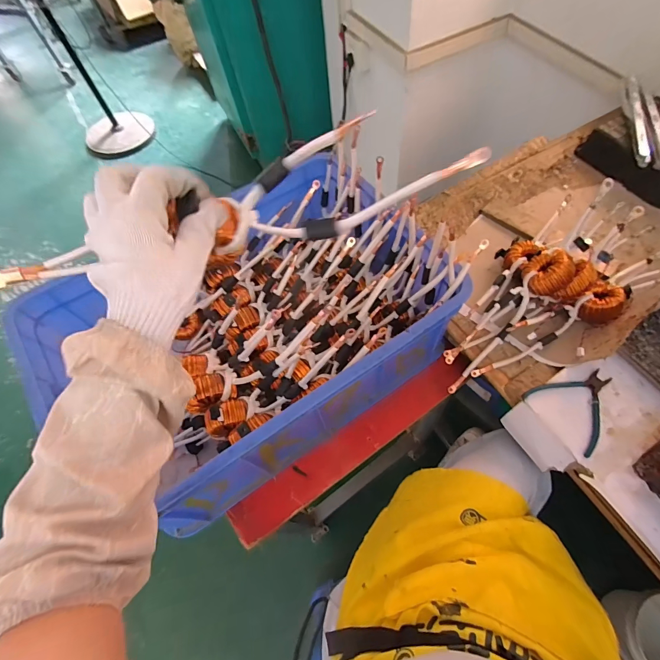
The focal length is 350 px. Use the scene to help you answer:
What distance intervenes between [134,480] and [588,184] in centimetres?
103.7

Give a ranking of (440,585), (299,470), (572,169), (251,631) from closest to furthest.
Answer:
1. (440,585)
2. (299,470)
3. (572,169)
4. (251,631)

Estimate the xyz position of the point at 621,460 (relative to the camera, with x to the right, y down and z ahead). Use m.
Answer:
(0.433, 0.194, 0.468)

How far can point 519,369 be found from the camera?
0.600 m

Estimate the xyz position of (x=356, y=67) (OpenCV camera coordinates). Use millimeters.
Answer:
(103, -879, 1297)

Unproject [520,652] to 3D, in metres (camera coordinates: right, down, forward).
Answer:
(0.198, 0.335, 0.318)

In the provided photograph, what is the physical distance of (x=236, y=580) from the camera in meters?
1.083

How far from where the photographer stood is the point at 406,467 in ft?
3.712

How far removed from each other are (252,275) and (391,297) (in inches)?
10.52

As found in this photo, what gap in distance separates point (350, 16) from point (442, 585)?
1.527m

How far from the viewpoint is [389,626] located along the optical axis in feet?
1.192

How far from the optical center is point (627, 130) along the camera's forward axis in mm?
789

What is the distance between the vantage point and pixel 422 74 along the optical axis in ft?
3.809

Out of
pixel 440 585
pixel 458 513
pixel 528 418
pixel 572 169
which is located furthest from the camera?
pixel 572 169

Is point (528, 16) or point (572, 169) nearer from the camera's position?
point (572, 169)

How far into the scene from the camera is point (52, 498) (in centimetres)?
24.9

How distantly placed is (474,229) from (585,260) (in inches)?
9.21

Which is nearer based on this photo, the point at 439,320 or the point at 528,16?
the point at 439,320

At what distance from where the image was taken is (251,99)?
1629 millimetres

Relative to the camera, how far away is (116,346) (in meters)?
0.256

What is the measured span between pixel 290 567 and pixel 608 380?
987mm

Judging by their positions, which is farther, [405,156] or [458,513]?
[405,156]

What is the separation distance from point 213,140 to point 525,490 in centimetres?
243.4
